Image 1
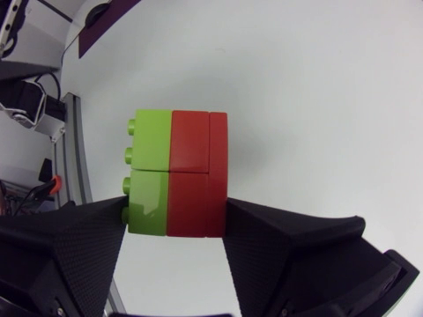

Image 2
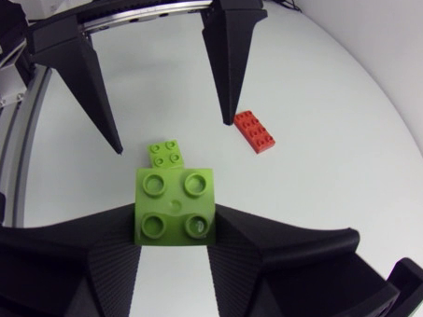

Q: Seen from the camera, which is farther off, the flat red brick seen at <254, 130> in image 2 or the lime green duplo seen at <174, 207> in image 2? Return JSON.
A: {"result": "flat red brick"}
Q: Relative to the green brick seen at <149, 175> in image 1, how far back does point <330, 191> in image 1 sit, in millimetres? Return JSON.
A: {"result_mm": 74}
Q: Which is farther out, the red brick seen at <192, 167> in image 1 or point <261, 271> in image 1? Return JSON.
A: {"result": "red brick seen at <192, 167> in image 1"}
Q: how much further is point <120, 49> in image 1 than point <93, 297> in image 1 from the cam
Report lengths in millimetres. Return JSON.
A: {"result_mm": 322}
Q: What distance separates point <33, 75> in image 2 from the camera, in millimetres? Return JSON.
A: {"result_mm": 243}
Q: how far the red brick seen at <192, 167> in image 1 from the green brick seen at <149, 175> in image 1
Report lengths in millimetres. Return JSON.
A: {"result_mm": 25}
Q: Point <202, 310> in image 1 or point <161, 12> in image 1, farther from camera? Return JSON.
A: {"result": "point <161, 12> in image 1"}
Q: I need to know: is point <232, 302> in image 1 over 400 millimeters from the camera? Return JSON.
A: {"result": false}
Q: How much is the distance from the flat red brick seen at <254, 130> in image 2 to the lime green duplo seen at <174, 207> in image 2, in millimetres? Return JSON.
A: {"result_mm": 218}
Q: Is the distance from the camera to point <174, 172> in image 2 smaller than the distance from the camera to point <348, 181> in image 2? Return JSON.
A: {"result": true}
